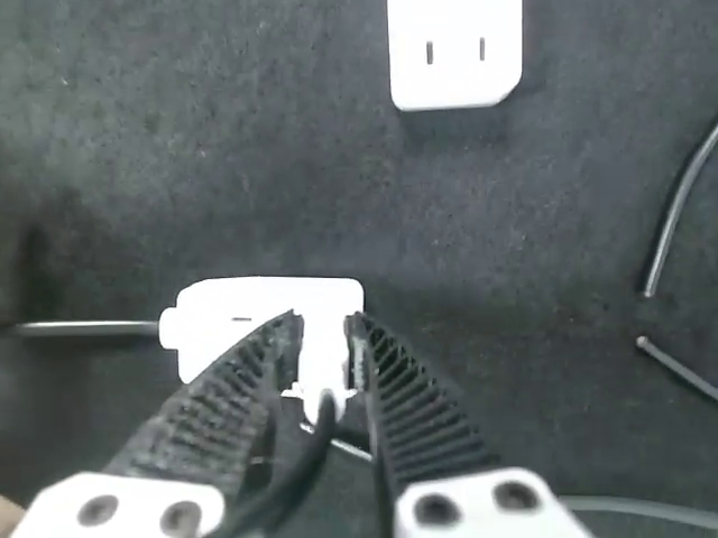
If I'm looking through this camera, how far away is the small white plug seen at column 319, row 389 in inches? Close to 4.9 in.
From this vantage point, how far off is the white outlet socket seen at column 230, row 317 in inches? Looks like 5.4 in.
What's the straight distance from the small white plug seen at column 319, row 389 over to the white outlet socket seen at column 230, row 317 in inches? About 1.3 in, straight-line.
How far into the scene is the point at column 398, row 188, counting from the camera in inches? I'd estimate 5.5 in.
